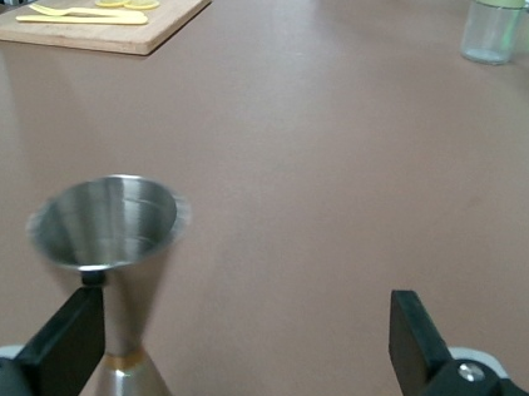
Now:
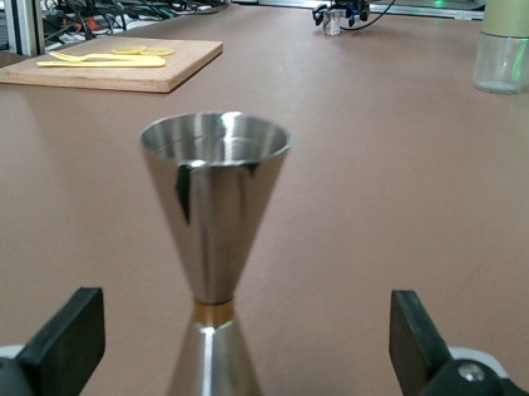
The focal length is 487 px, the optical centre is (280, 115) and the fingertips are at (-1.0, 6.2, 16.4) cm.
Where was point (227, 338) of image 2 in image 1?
[134, 383]
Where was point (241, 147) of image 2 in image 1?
[148, 212]
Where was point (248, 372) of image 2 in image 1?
out of view
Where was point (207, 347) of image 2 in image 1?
[118, 388]
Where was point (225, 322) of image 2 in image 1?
[133, 369]
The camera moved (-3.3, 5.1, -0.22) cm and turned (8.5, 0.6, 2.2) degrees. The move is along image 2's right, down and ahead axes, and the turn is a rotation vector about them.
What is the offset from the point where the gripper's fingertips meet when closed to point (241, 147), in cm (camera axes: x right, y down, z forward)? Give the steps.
In image 1: (148, 212)
Lens distortion: small
With the camera's turn undone = (148, 212) rotated by (-8.5, -0.6, -2.2) degrees = (142, 296)
Disparity in y = 296 - 147 = 149 px
Pixels from centre = 296 - 115 = 181 px
Depth = (focal length × move down - pixels from centre × move ahead) / disparity = (487 × 5.1 - 181 × (-0.22)) / 149 = (2483.7 - (-39.82)) / 149 = 2523.52 / 149 = 16.9 cm
Right of the camera = (x - centre x) × depth / focal length = (241 - 280) × 16.9 / 487 = -1.4 cm
Down from the camera = (y - centre y) × depth / focal length = (147 - 115) × 16.9 / 487 = 1.1 cm
Offset = (right, down, depth) - fingertips = (-1.4, 1.1, 16.9) - (-1.0, 6.2, 16.4) = (-0.4, -5.1, 0.5) cm
Between the fingers? no
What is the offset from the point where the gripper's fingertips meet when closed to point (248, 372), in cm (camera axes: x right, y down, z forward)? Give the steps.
In image 1: out of view, so can't triangulate
Estimated depth ≈ 18.9 cm
Right of the camera = (x - centre x) × depth / focal length = (248 - 280) × 18.9 / 487 = -1.2 cm
Down from the camera = (y - centre y) × depth / focal length = (372 - 115) × 18.9 / 487 = 10.0 cm
Offset = (right, down, depth) - fingertips = (-1.2, 10.0, 18.9) - (-1.0, 6.2, 16.4) = (-0.2, 3.8, 2.5) cm
Between the fingers? no
